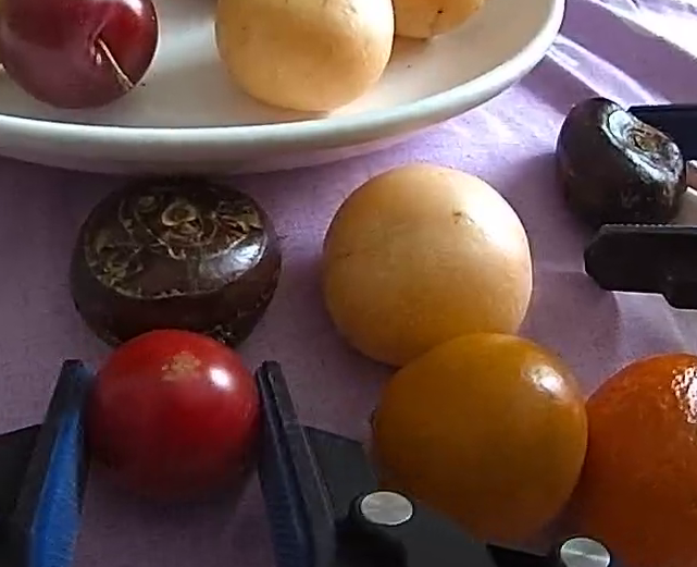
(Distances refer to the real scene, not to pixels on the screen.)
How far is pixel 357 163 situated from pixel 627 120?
0.08 m

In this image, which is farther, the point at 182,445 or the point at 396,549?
the point at 182,445

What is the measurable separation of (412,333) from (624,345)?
0.07m

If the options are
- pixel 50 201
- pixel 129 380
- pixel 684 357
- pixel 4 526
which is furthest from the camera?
pixel 50 201

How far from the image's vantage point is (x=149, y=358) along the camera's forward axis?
10.4cm

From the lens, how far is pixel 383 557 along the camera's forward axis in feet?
0.26

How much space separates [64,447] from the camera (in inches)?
3.56

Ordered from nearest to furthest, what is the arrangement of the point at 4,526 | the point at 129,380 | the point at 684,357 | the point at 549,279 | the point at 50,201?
the point at 4,526
the point at 129,380
the point at 684,357
the point at 50,201
the point at 549,279

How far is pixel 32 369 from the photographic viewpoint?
127mm

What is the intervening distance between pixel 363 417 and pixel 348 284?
0.03m

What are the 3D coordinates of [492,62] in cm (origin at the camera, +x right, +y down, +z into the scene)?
(4.2, -5.9, 17.7)

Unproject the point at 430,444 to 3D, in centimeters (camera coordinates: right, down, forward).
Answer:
(1.4, 2.6, 10.7)

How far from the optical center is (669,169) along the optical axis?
0.577 ft

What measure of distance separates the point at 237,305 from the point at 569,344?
86 mm

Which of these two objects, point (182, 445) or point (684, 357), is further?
point (684, 357)

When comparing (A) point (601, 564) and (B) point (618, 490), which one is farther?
(B) point (618, 490)

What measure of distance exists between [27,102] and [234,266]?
2.91 inches

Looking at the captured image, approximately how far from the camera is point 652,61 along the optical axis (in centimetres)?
24.6

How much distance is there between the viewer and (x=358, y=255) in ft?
0.43

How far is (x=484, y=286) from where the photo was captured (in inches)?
5.04

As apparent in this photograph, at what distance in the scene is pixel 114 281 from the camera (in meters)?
0.12

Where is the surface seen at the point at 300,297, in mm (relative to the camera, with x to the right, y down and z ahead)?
(-11, 3, 151)

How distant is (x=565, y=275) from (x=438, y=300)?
0.06m
